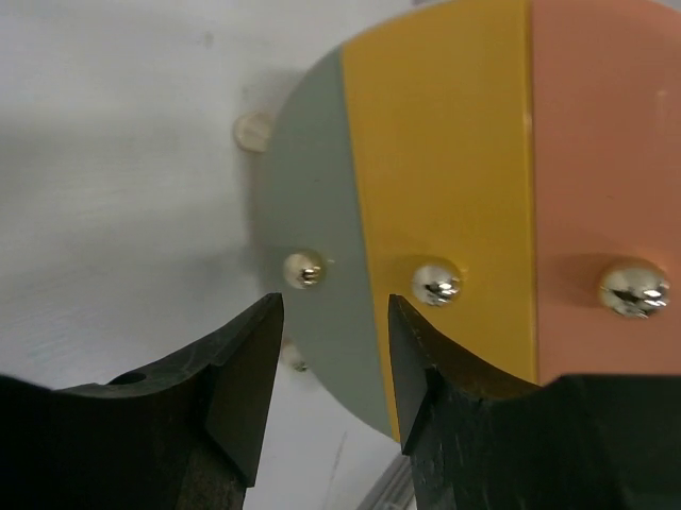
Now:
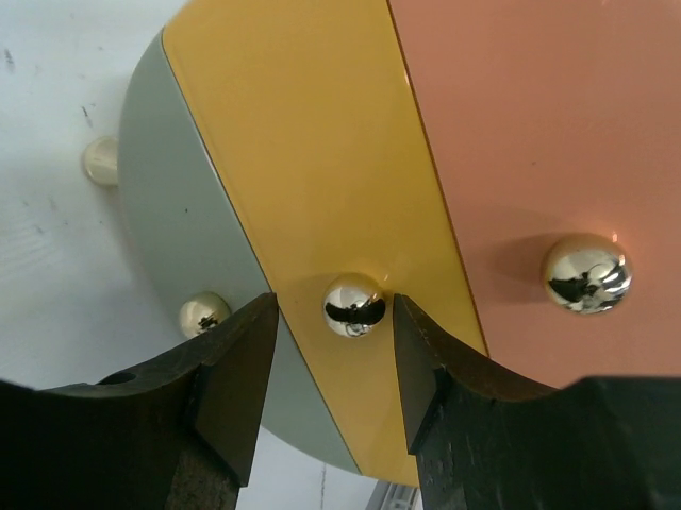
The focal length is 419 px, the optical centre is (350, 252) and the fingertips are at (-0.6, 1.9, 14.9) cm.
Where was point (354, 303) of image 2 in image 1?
[435, 280]
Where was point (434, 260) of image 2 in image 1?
[512, 260]
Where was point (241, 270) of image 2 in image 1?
[344, 240]
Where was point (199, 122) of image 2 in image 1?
[351, 119]
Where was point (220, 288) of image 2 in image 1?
[322, 251]
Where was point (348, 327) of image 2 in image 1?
[428, 297]
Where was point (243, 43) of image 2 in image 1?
[402, 65]
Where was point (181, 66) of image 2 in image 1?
[350, 74]
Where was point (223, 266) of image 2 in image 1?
[333, 231]
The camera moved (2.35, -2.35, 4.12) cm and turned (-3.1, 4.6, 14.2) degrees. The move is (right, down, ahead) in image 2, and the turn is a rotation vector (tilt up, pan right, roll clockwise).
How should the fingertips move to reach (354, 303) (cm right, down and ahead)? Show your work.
In image 1: (435, 280)
Lens distortion: small
With the camera's turn undone = (435, 280) rotated by (3.1, -4.6, -14.2) degrees = (402, 240)
Parallax in y = 240 − 303 = -63 px
Pixels from centre = 240 − 252 = -12 px
Depth = (focal length × move down − pixels from centre × move ahead) / parallax = (419 × (-2.35) − (-12) × 4.12) / (-63) = (-984.65 − (-49.44)) / (-63) = -935.21 / (-63) = 14.8 cm
Right of the camera = (x − centre x) × depth / focal length = (354 − 350) × 14.8 / 419 = 0.1 cm
Down from the camera = (y − centre y) × depth / focal length = (303 − 252) × 14.8 / 419 = 1.8 cm
From the fingertips = (right, down, depth) − fingertips = (0.1, 1.8, 14.8) − (-0.6, 1.9, 14.9) = (0.7, -0.1, -0.1) cm
If I closed now, would that point be between the fingertips? yes
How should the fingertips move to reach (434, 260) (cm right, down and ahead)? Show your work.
In image 1: (512, 260)
Lens distortion: small
With the camera's turn undone = (512, 260) rotated by (3.1, -4.6, -14.2) degrees = (469, 203)
Parallax in y = 203 − 260 = -57 px
Pixels from centre = 203 − 252 = -49 px
Depth = (focal length × move down − pixels from centre × move ahead) / parallax = (419 × (-2.35) − (-49) × 4.12) / (-57) = (-984.65 − (-201.88)) / (-57) = -782.77 / (-57) = 13.7 cm
Right of the camera = (x − centre x) × depth / focal length = (434 − 350) × 13.7 / 419 = 2.7 cm
Down from the camera = (y − centre y) × depth / focal length = (260 − 252) × 13.7 / 419 = 0.3 cm
From the fingertips = (right, down, depth) − fingertips = (2.7, 0.3, 13.7) − (-0.6, 1.9, 14.9) = (3.3, -1.6, -1.2) cm
If I closed now, would that point be between the fingertips? no
